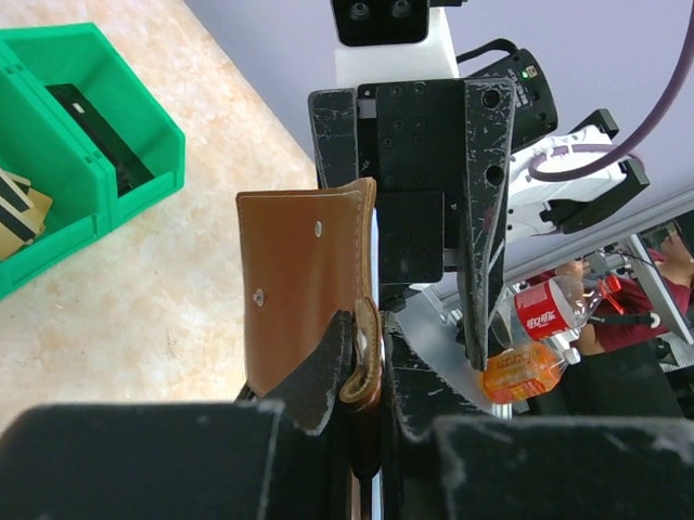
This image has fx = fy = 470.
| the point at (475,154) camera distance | 19.8 cm |
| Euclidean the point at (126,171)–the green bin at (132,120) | 6.2 cm |
